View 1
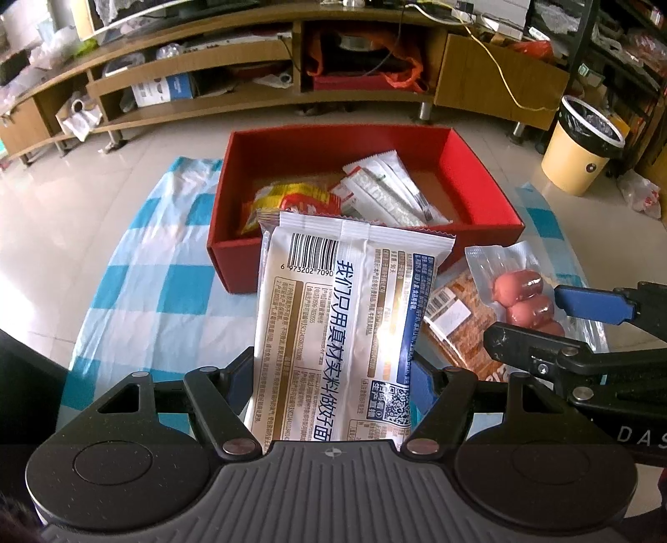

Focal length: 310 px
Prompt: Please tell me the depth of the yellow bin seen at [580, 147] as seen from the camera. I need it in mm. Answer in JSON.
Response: {"result_mm": 629}

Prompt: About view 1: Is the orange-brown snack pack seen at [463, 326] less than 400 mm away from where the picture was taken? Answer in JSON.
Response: {"result": true}

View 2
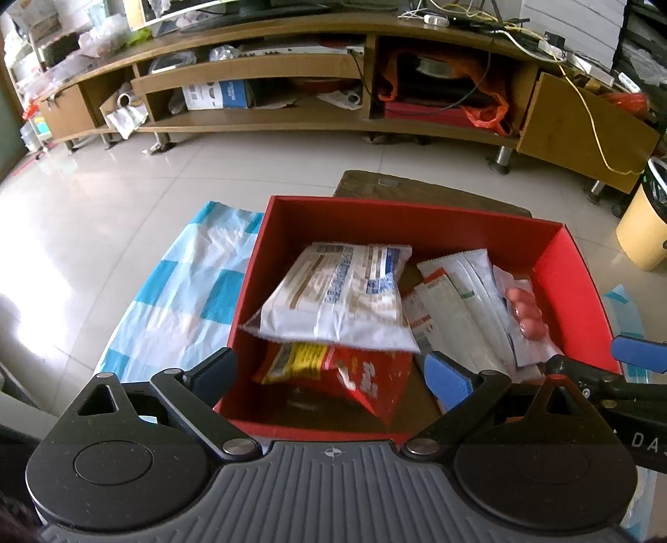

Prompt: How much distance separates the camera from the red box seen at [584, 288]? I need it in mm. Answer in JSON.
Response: {"result_mm": 198}

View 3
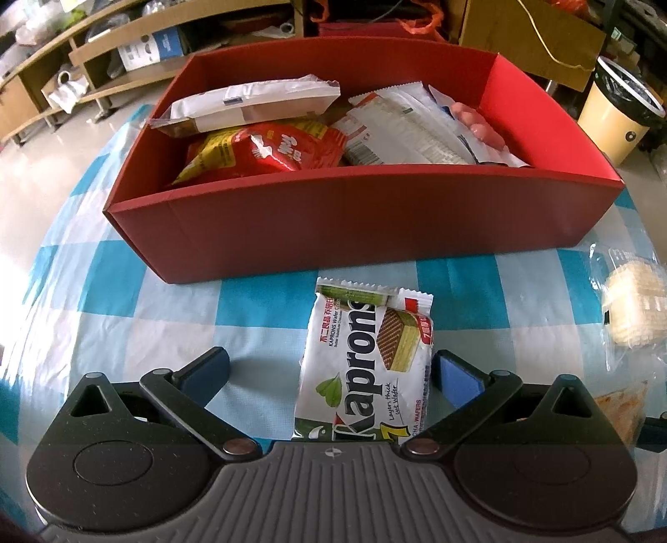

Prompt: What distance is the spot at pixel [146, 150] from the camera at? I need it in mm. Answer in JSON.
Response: {"result_mm": 131}

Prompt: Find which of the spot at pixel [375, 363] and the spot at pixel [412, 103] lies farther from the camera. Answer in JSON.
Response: {"result": "spot at pixel [412, 103]"}

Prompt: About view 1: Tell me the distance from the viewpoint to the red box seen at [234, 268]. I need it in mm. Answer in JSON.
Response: {"result_mm": 237}

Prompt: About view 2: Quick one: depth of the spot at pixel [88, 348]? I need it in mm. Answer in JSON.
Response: {"result_mm": 506}

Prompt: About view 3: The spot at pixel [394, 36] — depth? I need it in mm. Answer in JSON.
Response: {"result_mm": 576}

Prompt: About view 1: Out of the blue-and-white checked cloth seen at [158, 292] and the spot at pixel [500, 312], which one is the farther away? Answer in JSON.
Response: {"result": "blue-and-white checked cloth seen at [158, 292]"}

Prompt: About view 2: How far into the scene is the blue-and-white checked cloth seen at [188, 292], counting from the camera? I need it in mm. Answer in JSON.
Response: {"result_mm": 264}

